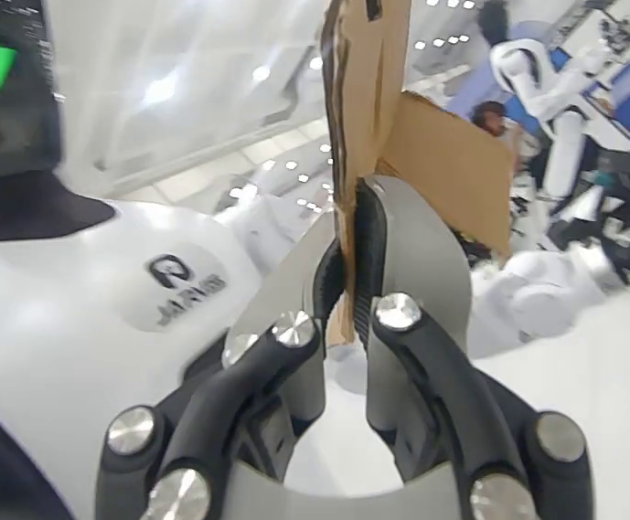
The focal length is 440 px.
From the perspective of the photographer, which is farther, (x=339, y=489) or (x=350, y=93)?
(x=339, y=489)

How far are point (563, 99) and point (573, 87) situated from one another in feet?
0.248

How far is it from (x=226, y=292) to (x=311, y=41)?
21.553 feet

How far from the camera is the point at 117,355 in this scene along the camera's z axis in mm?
327

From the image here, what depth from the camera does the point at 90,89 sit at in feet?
15.713

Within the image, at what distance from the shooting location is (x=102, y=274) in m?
0.356

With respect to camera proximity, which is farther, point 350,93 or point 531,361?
point 531,361

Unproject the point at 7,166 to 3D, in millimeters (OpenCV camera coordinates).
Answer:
(-261, -79, 372)

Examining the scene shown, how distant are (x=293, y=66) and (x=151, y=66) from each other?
2.236 m

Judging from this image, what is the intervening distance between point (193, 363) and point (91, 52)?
5258mm

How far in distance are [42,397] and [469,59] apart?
738.5cm

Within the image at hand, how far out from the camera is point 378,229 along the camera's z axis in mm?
105

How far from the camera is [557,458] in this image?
0.223 ft

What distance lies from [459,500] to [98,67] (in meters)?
5.590

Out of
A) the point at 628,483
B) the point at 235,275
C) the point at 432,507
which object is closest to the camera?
the point at 432,507

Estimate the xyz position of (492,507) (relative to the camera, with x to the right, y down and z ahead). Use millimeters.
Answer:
(24, 33, 60)

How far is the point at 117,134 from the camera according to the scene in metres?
5.392

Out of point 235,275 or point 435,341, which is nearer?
point 435,341

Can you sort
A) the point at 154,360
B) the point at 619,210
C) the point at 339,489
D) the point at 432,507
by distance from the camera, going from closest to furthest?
the point at 432,507
the point at 154,360
the point at 619,210
the point at 339,489

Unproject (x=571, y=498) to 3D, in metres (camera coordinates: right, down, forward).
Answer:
(0.038, 0.035, 0.065)

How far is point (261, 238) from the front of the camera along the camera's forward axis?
1.773 feet

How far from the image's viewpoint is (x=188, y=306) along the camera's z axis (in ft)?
1.225

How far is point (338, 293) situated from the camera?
113 mm
